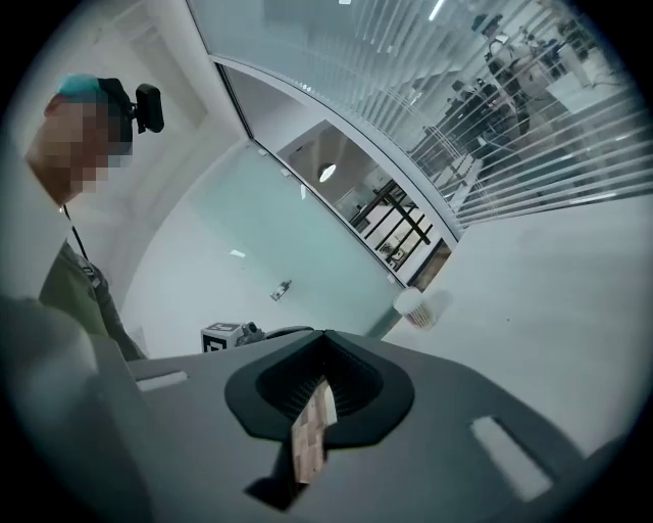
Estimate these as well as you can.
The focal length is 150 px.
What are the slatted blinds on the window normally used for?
Blocking light or giving privacy
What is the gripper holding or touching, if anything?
A narrow, patchy tan and brown strip shows at the black gripper part, but it isn't clear whether it is being held.
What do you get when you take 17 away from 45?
Taking 17 away from 45 leaves 28.
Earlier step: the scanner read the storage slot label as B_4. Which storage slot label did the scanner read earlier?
B_4
please estimate depth for point (x=204, y=234)
Give it in metres. Number only.
1.21
Point (x=204, y=234) and the container near (x=420, y=305): distance in metres? Number only.
1.66
Which is closest to the camera between point (x=211, y=263) and the container near (x=420, y=305)?
container near (x=420, y=305)
I need to know: is point (x=334, y=323) nearer the camera than point (x=420, y=271) is?
yes
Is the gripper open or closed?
Can't tell from this view
